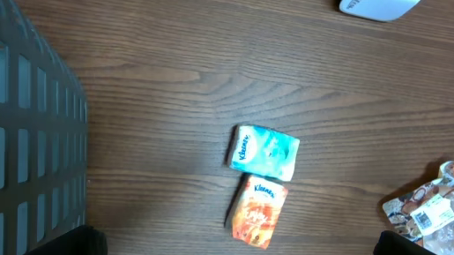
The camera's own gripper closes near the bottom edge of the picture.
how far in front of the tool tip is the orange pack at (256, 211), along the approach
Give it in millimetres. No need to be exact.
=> 191
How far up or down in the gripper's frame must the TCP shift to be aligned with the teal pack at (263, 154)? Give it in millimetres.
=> down by 85
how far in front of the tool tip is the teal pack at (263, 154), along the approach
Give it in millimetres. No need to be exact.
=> 217
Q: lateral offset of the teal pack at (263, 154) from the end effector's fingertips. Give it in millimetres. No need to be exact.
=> right by 29
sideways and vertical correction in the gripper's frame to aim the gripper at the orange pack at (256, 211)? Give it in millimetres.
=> right by 22, down by 145
